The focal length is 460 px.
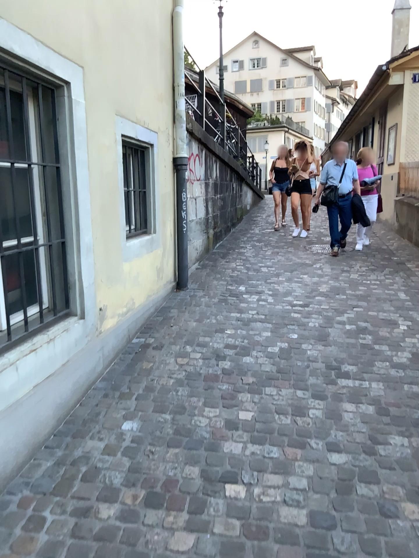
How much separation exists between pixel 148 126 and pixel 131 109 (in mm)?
442

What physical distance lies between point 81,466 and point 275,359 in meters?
1.55

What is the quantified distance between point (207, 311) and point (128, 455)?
214cm

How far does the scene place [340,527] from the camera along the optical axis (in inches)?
69.1

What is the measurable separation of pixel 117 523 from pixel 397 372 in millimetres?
2043

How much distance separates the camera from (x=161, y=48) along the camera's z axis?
4191 millimetres

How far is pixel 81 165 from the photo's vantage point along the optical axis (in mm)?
2707

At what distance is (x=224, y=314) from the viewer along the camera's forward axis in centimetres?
415

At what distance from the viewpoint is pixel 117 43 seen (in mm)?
3197

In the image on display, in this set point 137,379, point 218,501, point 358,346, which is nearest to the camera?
point 218,501

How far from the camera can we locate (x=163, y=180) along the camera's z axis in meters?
4.42

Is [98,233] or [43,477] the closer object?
[43,477]

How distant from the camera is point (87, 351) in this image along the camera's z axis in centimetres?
283

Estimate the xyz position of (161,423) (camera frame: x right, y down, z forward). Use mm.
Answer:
(-247, 788, 2439)

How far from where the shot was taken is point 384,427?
2.41 metres

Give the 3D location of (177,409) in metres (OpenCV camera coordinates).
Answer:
(-0.18, 0.76, 2.57)

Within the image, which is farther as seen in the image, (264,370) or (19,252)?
(264,370)

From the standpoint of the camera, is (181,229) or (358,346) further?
(181,229)

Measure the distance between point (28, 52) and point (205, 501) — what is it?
2139 mm

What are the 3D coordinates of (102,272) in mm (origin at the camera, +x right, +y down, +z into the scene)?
(-695, -3, 3047)

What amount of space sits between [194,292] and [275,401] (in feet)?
7.47

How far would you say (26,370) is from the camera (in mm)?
2178

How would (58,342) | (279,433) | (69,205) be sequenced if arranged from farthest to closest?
(69,205) > (58,342) > (279,433)
